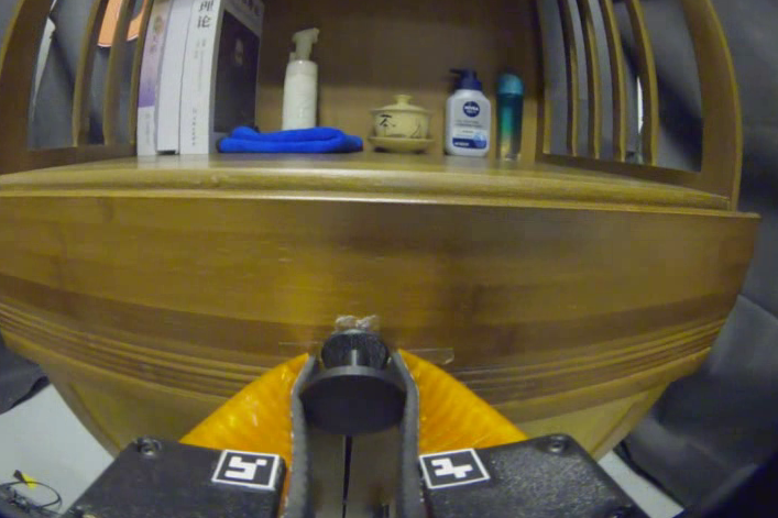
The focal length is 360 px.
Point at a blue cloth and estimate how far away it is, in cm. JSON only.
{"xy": [288, 140], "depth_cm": 36.1}
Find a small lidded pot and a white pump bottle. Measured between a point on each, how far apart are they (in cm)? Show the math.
Small lidded pot: at (401, 121), depth: about 42.2 cm
White pump bottle: at (300, 83), depth: about 44.1 cm
Gap in the image plane: about 14.9 cm
Depth gap = 44.1 - 42.2 = 1.9 cm
Straight-line distance = sqrt(gap in the image plane^2 + depth gap^2) = sqrt(14.9^2 + 1.9^2) = 15.0 cm
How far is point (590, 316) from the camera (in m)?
0.143
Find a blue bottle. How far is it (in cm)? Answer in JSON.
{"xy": [511, 107], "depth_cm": 46.4}
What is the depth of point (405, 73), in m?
0.478
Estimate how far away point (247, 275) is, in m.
0.145
